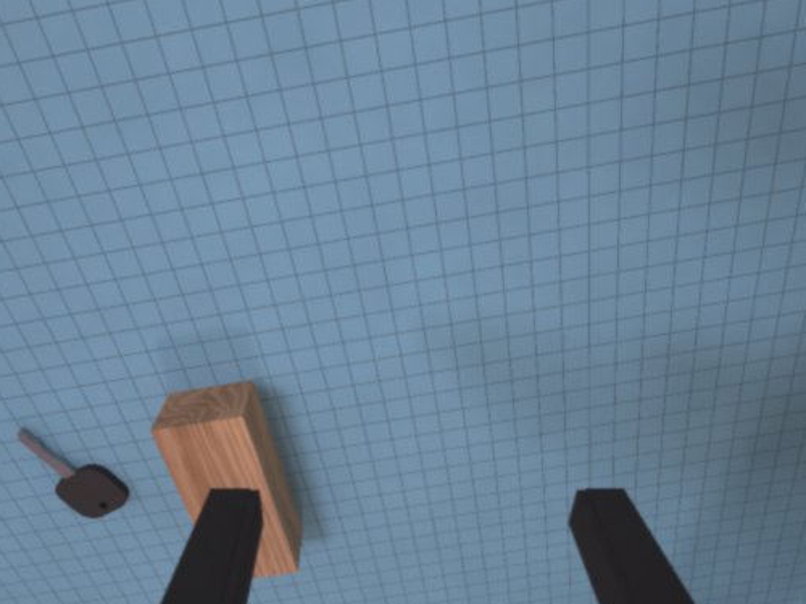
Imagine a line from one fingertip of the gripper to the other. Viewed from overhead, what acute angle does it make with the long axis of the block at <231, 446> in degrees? 80 deg
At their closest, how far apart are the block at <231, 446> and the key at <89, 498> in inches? 1.3 inches
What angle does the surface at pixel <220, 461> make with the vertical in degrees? 90 deg
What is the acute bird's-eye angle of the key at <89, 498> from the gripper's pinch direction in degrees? 59 deg
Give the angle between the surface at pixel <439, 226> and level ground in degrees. 0 deg
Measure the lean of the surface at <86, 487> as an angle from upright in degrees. 90 deg
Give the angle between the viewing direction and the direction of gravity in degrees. 30 deg
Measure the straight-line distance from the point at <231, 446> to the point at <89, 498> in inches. 3.3 inches
